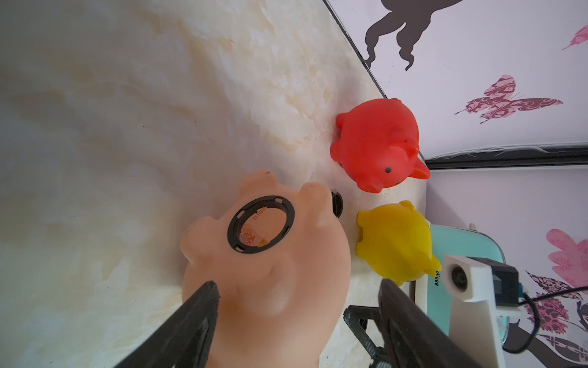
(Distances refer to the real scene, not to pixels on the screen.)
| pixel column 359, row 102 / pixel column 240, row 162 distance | 266 millimeters. |
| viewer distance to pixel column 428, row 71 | 444 millimeters. |
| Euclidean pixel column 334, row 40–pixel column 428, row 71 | 265 millimeters. |
